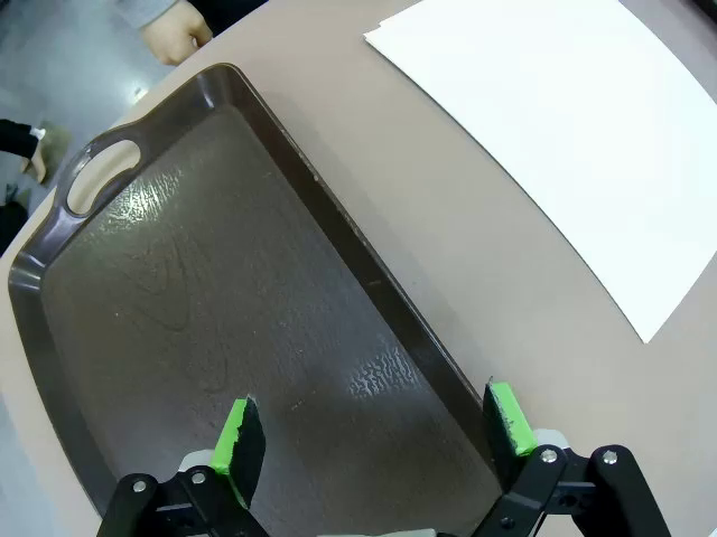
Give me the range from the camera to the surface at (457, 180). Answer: 25.1 cm
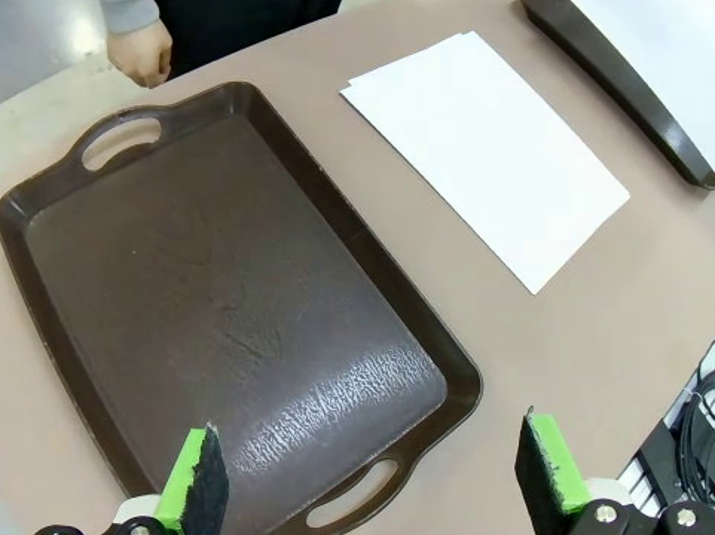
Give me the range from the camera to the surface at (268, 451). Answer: 40.2 cm
